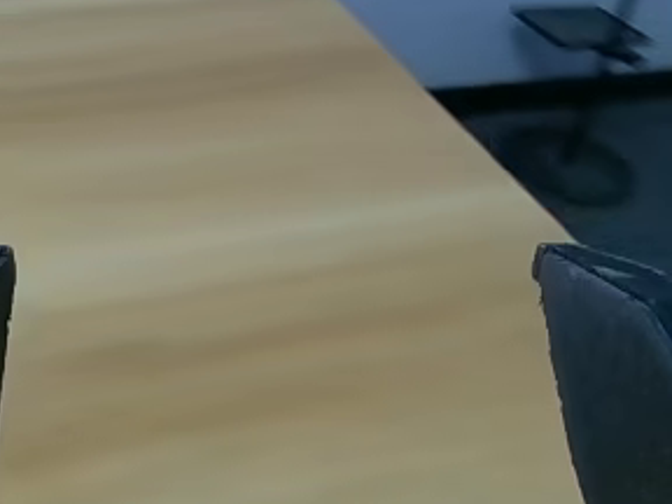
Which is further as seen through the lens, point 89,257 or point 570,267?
point 89,257

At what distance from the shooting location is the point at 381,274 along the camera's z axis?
1.106ft

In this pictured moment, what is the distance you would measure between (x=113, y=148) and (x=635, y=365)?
0.993 feet

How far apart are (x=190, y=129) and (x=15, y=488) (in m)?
0.199

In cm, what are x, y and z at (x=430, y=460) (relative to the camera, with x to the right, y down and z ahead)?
(2.6, 6.0, 27.3)

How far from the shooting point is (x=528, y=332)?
1.070 feet

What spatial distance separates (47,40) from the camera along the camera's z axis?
44.0cm

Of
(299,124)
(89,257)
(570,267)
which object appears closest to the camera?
(570,267)

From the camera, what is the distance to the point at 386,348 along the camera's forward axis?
307 millimetres

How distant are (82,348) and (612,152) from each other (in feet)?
6.616

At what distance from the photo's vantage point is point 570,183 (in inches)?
79.87

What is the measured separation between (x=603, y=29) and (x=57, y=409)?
1873mm

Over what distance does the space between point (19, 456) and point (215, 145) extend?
7.07 inches

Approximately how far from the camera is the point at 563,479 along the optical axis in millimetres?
277

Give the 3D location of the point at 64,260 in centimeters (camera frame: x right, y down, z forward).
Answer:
(-9.5, 0.3, 31.2)

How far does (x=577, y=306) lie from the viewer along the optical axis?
11.4 centimetres

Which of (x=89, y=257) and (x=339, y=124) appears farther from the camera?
(x=339, y=124)

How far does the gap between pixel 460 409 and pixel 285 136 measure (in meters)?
0.161

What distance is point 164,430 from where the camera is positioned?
262 mm

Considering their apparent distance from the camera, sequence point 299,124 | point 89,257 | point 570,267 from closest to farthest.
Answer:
1. point 570,267
2. point 89,257
3. point 299,124

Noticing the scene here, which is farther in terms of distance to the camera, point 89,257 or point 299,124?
point 299,124

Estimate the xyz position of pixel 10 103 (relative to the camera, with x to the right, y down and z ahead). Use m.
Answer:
(-0.143, -0.065, 0.387)

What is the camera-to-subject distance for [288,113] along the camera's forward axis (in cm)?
42.0
